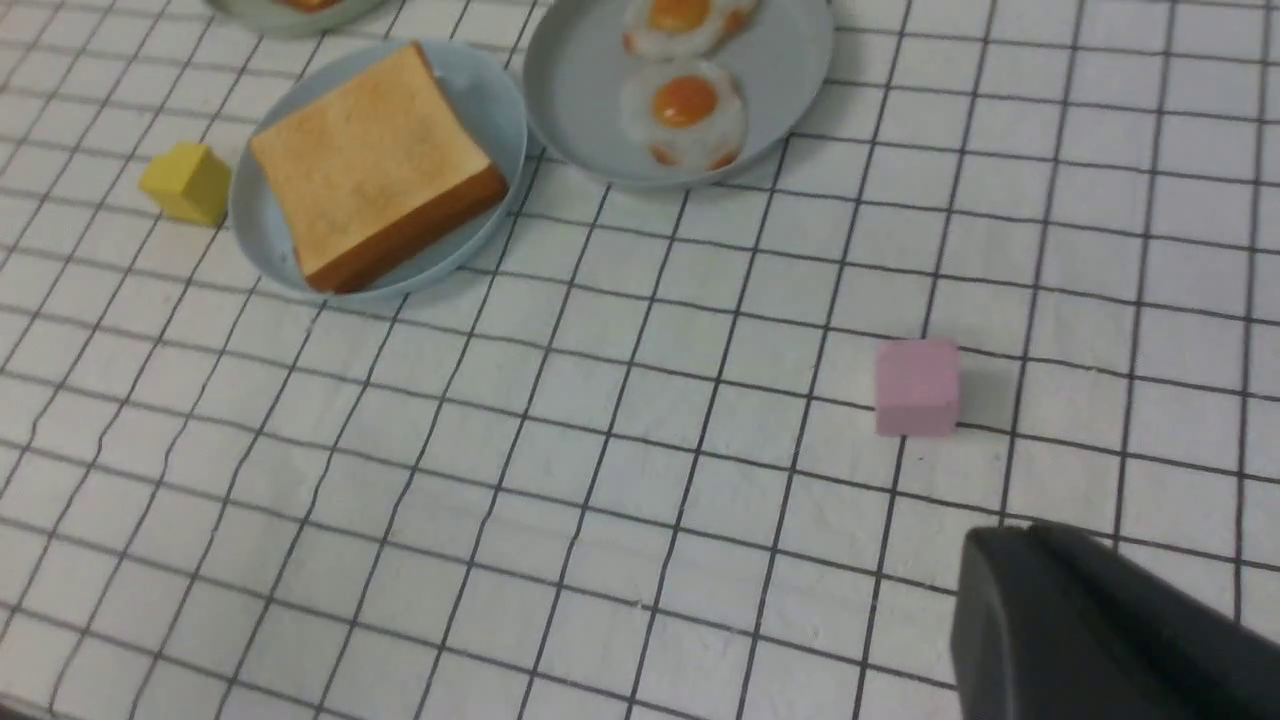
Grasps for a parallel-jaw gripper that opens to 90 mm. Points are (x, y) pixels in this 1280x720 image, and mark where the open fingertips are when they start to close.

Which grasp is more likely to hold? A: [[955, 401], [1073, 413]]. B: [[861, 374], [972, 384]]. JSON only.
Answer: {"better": "B", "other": "finger_hits_object"}

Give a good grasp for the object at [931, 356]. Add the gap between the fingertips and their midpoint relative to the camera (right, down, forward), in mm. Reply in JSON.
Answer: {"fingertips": [[852, 396], [978, 399]], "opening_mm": 57, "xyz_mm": [121, 10, 432]}

